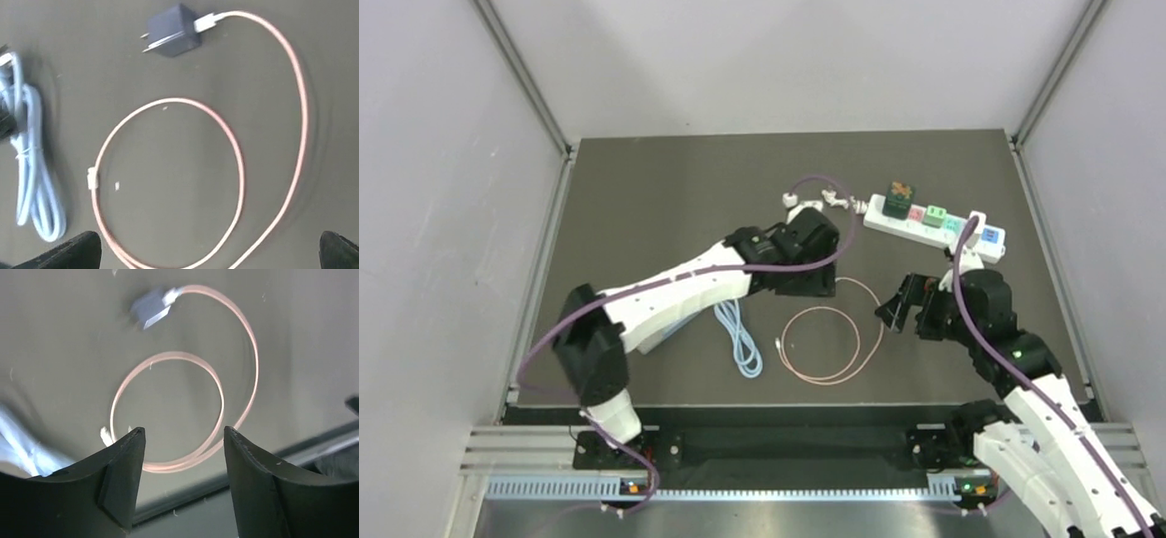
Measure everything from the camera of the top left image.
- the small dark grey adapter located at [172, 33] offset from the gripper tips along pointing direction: 202 mm
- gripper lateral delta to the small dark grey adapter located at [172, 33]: 32 mm left
